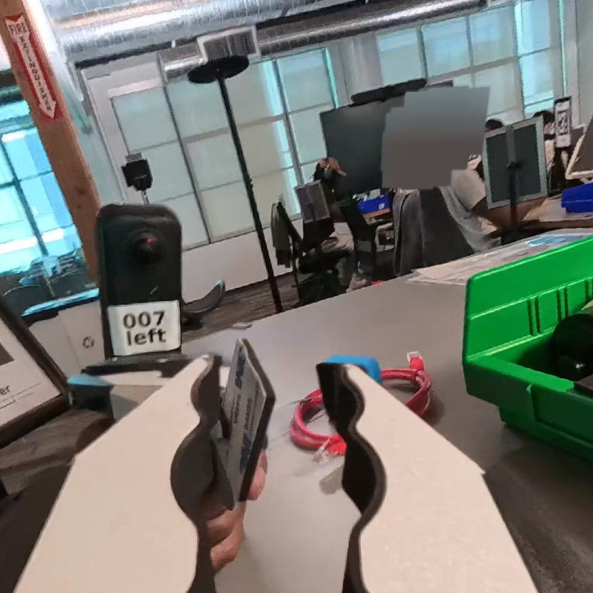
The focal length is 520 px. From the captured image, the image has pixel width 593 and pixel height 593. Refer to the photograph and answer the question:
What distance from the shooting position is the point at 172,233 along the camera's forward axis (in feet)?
0.967

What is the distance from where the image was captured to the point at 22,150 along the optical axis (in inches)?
210.80

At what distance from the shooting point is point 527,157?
91.63 inches

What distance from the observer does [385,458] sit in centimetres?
9.5

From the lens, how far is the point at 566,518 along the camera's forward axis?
240mm

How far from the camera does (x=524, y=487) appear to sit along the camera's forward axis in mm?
274

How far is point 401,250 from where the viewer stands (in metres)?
2.406

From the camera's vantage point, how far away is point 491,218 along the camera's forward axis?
244.2cm
